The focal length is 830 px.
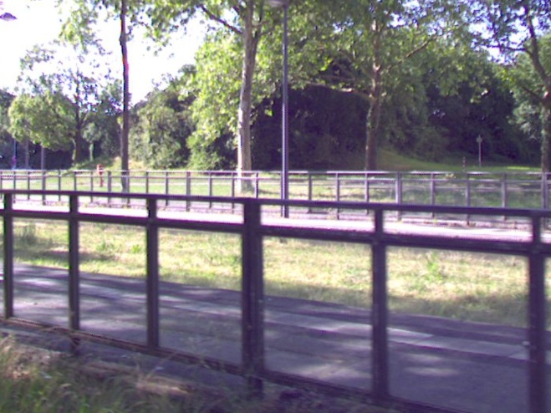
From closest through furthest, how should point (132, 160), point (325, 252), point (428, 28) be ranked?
point (325, 252)
point (428, 28)
point (132, 160)

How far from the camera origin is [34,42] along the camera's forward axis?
6509 centimetres

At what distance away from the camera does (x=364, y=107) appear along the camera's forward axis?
54.7 meters

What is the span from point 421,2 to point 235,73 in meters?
9.94

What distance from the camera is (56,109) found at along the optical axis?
6612 centimetres

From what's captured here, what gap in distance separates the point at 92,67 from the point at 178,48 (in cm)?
2569

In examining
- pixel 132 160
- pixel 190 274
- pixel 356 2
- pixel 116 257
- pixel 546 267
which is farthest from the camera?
pixel 132 160

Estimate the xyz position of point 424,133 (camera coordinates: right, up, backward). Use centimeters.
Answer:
(1069, 518, -6041)

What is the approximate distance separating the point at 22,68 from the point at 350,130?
1136 inches

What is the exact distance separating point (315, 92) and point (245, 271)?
130 ft

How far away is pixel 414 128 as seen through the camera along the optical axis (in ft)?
198

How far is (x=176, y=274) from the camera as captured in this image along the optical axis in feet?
34.6

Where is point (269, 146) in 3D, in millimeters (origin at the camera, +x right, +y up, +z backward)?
(-355, 3464, -48722)

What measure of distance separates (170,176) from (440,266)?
32.2ft

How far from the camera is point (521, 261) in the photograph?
11638 mm

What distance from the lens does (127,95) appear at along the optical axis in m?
61.5

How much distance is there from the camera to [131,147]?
5799 centimetres

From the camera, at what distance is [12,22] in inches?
1039

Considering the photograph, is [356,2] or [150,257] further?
[356,2]

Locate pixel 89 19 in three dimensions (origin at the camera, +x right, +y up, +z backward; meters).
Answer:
(-8.33, 8.18, -36.73)

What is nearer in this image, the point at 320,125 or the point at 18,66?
the point at 320,125

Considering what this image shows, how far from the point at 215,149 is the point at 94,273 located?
39.6 meters

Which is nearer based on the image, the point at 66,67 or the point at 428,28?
the point at 428,28
